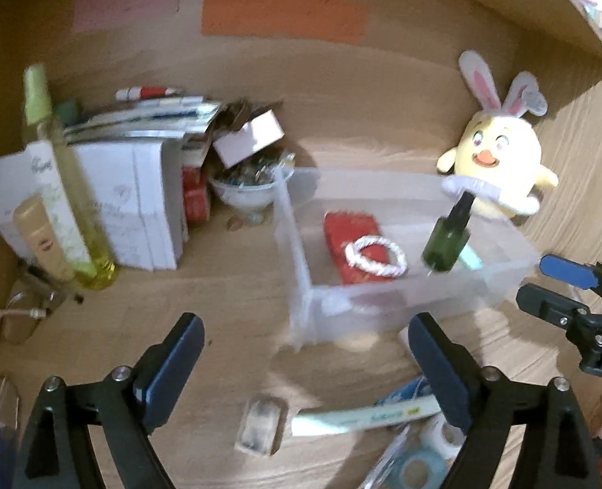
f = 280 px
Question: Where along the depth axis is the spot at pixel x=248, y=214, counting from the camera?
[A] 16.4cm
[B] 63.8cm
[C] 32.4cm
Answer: [C] 32.4cm

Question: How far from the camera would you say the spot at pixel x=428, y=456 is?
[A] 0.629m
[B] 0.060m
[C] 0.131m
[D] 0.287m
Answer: [C] 0.131m

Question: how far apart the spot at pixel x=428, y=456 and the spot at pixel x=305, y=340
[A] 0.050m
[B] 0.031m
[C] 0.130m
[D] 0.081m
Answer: [C] 0.130m

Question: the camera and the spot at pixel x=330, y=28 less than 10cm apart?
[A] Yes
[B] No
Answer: [B] No

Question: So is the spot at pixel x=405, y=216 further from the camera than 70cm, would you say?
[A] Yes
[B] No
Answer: [B] No

